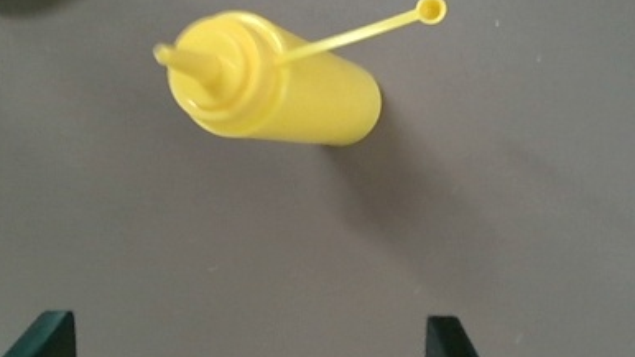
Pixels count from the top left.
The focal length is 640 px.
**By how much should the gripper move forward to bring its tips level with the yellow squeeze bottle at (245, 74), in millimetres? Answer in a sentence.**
Counting only the direction the gripper points, the yellow squeeze bottle at (245, 74) is ahead of the jaw tips by 66 millimetres.

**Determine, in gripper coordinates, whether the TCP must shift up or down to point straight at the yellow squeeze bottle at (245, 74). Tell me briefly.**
Move up.

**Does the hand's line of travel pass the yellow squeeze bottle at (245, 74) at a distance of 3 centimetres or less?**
nope

